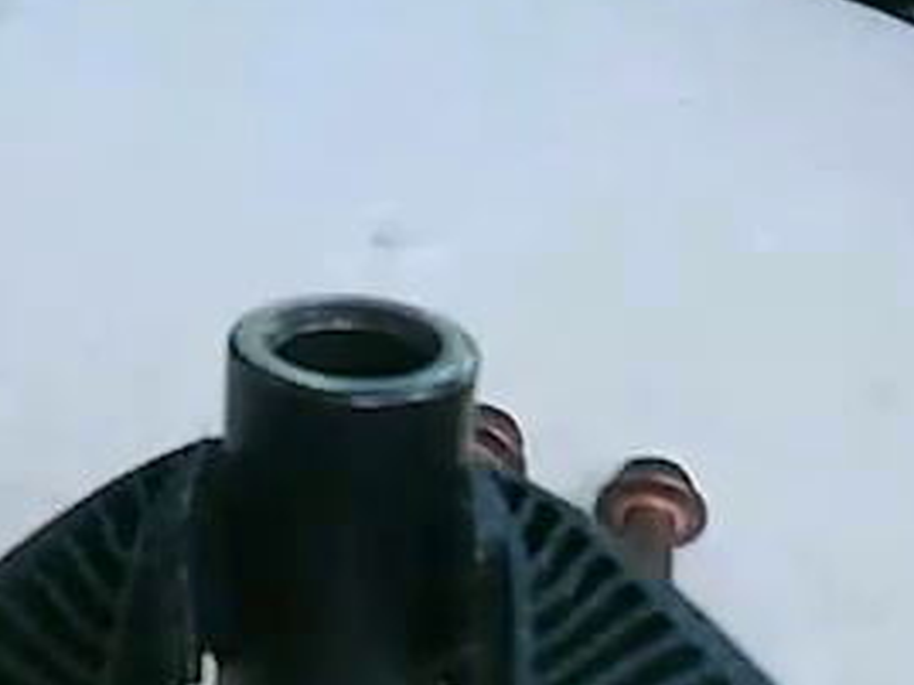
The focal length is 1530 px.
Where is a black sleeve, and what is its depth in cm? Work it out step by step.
Location: (346, 625)
Edges: (199, 551), (475, 555)
Span in pixels = sqrt((475 - 199)^2 + (555 - 551)^2) = 276 px
Actual span: about 2.2 cm
Distance from the camera = focal length * actual span / span in pixels = 1530 * 2.2 / 276 = 12.2 cm
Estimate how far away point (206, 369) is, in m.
0.302
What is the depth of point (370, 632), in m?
0.122
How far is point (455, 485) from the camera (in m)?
0.122
